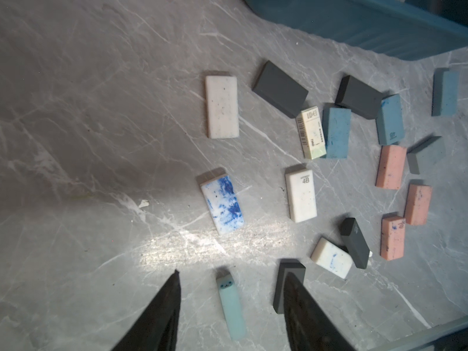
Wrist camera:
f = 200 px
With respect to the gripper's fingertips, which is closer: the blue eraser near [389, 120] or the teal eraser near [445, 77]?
the blue eraser
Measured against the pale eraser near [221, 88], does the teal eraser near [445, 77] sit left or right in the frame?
right
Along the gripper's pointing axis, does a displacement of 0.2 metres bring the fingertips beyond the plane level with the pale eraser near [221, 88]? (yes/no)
yes
